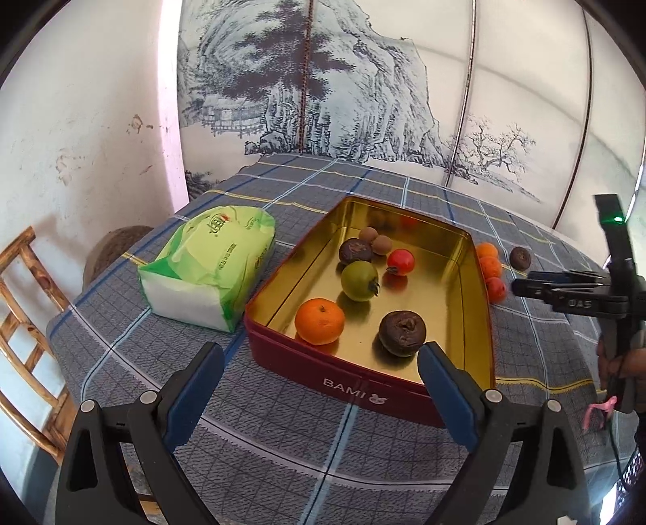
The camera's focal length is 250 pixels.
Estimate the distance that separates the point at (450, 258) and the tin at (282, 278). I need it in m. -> roughly 0.231 m
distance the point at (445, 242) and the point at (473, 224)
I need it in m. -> roughly 0.194 m
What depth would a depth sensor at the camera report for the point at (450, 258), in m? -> roughly 0.304 m
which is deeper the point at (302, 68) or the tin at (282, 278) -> the point at (302, 68)
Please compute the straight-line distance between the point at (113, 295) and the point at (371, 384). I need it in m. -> roughly 0.276 m
